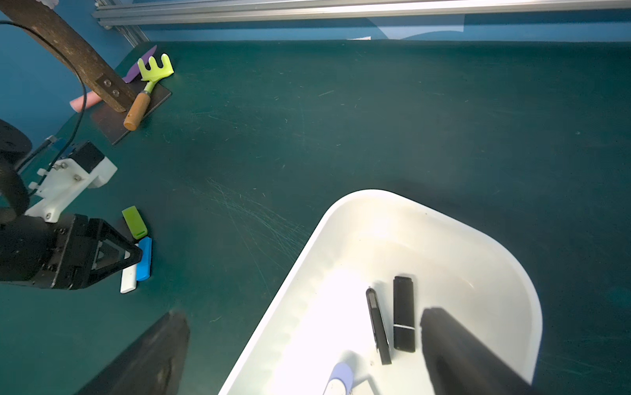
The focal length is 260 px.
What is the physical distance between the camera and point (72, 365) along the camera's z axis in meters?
0.30

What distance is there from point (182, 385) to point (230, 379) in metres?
0.10

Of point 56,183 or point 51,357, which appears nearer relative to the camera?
point 56,183

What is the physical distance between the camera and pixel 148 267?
0.34m

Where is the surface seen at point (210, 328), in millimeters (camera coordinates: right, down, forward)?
(-116, 133, 290)

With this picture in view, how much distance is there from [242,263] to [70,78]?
63.1 cm

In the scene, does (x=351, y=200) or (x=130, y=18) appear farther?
(x=130, y=18)

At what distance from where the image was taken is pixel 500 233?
0.929 feet

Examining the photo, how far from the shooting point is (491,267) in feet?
0.73

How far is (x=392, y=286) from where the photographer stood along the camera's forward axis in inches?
10.89

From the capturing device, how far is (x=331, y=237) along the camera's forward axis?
0.27 metres

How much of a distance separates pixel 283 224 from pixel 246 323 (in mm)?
111

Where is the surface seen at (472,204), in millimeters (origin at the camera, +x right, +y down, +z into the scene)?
(170, 6, 302)

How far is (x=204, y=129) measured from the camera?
17.63 inches

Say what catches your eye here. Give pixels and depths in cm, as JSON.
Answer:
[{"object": "storage box", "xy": [431, 233], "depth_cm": 25.0}]

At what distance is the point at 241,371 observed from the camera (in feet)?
0.70

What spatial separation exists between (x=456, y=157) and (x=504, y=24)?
23.2 centimetres

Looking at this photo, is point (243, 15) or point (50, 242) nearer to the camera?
point (50, 242)
